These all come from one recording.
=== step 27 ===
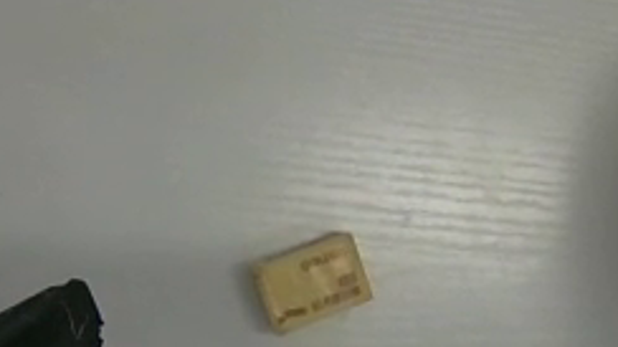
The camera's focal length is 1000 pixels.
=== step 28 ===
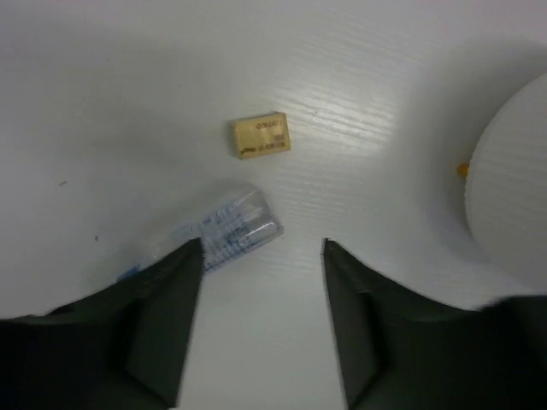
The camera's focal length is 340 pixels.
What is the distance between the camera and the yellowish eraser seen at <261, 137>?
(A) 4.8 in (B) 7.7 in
(B) 7.7 in
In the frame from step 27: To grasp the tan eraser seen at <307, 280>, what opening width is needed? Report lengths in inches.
0.9 in
